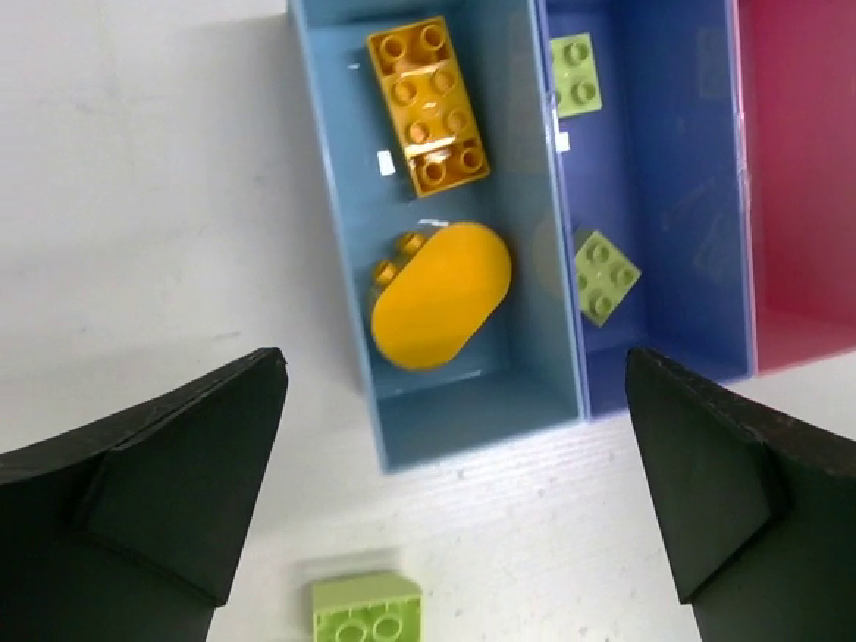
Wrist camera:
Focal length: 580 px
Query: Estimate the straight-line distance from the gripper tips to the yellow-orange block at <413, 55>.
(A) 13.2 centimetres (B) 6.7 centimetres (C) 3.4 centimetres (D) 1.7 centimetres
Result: A
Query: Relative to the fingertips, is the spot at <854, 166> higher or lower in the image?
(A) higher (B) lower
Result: A
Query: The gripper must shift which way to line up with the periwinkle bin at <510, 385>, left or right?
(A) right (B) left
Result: A
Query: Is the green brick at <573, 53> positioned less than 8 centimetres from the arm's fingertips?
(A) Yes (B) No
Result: B
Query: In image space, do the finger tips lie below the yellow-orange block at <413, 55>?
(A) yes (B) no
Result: A
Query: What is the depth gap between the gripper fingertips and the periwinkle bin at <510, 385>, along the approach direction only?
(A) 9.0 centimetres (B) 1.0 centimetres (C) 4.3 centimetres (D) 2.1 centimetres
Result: C
